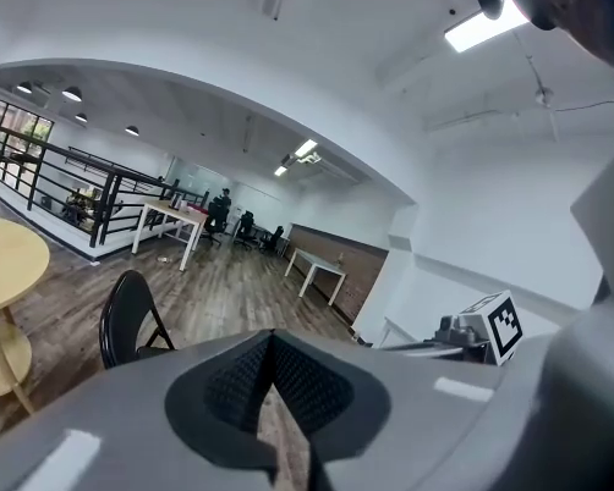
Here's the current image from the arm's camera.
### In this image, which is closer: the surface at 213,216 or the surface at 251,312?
The surface at 251,312.

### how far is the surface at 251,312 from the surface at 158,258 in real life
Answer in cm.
Roughly 151 centimetres.

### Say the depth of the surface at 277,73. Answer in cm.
Roughly 150 centimetres.

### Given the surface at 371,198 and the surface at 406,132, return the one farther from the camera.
The surface at 371,198.

